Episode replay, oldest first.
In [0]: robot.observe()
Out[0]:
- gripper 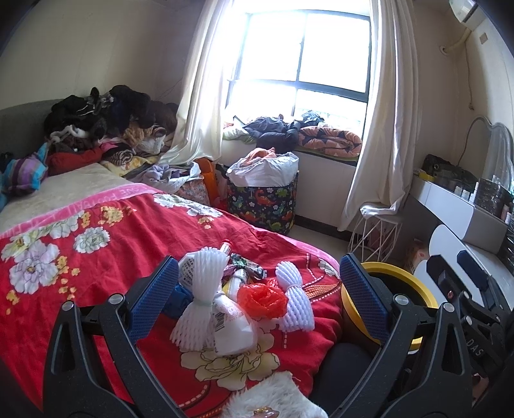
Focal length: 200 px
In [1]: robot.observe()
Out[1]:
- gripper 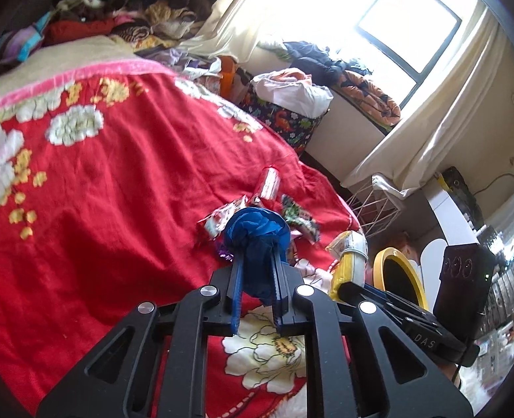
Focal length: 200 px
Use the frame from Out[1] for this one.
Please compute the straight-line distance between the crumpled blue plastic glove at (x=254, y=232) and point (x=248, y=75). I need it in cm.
around 169.6 cm
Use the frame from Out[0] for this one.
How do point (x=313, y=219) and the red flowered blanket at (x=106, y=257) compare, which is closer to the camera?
the red flowered blanket at (x=106, y=257)
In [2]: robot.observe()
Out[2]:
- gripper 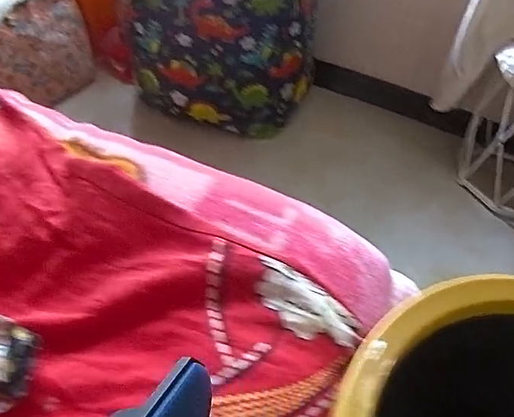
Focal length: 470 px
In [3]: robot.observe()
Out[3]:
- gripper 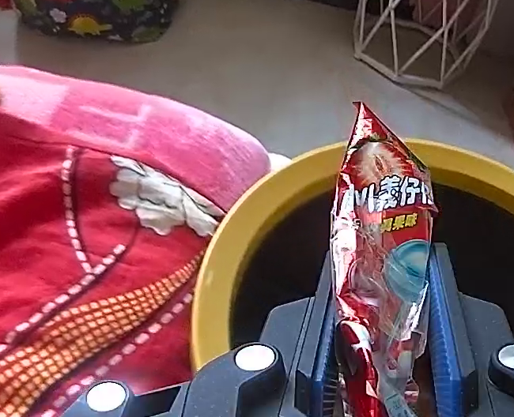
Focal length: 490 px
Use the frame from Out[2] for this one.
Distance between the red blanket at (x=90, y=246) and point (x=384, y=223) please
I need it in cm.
around 91.2 cm
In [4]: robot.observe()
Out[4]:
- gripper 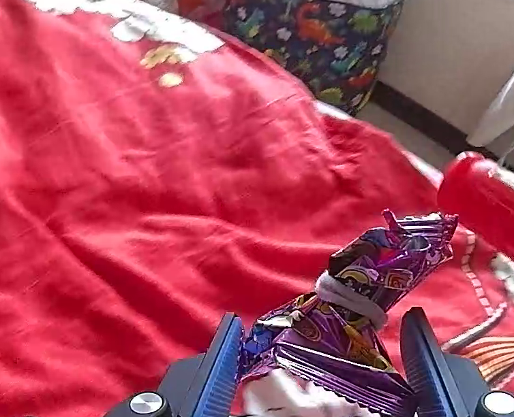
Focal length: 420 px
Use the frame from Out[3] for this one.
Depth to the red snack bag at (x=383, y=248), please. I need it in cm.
around 10.6 cm
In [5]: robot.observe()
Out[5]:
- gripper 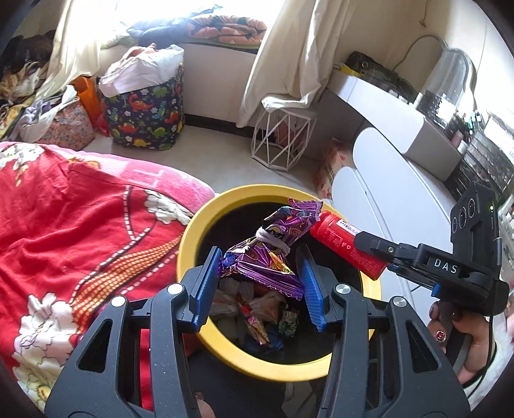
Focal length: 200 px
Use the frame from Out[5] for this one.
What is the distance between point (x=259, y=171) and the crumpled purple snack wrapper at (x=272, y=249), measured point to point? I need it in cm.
around 113.2 cm
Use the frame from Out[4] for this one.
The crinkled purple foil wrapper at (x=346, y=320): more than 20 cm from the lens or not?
nope
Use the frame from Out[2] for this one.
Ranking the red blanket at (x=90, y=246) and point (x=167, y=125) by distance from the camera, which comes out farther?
point (x=167, y=125)
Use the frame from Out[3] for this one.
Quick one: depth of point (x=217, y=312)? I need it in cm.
around 23.1 cm
